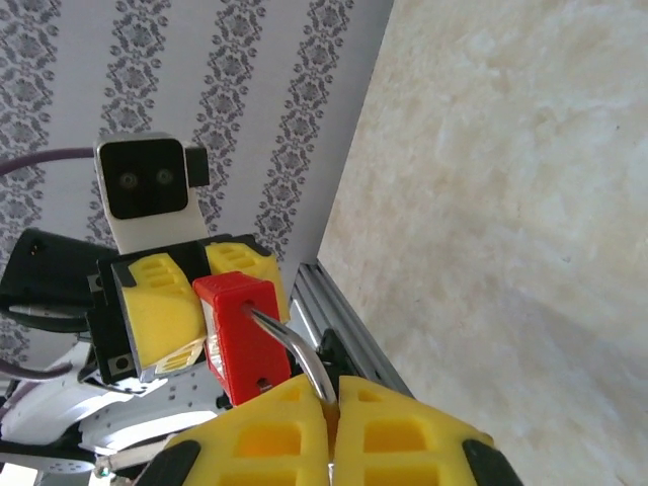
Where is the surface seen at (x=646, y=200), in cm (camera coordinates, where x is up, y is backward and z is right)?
(2.5, -21.6, 17.7)

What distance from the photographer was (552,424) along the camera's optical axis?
0.242m

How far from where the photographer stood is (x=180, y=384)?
0.440 metres

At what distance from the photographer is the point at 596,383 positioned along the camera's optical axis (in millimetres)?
223

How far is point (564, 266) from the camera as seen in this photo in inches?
10.00

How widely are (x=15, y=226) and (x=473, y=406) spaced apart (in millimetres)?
693

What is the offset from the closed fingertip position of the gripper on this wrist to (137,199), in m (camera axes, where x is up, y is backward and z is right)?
(0.060, -0.115, -0.099)

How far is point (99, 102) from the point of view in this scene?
0.594 meters

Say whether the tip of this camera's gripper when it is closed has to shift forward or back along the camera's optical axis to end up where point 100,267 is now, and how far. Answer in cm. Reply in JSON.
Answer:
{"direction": "forward", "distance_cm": 10.9}

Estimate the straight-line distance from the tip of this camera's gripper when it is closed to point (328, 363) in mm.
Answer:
450

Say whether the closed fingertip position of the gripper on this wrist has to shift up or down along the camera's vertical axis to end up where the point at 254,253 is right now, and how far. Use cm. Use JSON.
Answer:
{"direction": "up", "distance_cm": 3.2}

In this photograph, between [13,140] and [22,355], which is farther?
[22,355]

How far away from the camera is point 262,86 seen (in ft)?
2.136

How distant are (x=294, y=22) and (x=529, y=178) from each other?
499 millimetres

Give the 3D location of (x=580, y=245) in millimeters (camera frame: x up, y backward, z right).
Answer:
(1, -246, 160)

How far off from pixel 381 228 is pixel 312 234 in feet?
0.920

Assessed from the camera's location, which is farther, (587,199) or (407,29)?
(407,29)

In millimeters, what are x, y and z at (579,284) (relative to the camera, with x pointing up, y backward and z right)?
(-23, -243, 157)

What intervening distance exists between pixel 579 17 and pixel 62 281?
395 mm

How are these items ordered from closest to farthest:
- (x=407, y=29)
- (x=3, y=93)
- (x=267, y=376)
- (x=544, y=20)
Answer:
(x=267, y=376) < (x=544, y=20) < (x=407, y=29) < (x=3, y=93)

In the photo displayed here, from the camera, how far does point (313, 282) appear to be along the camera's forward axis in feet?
2.283

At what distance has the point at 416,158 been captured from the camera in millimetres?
445

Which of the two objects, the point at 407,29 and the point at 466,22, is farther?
the point at 407,29

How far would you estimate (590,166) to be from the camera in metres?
0.249

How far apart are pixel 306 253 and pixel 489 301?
48.9cm

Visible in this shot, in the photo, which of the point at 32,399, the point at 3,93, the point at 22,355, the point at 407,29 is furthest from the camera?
the point at 22,355

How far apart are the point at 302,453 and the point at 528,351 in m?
0.254
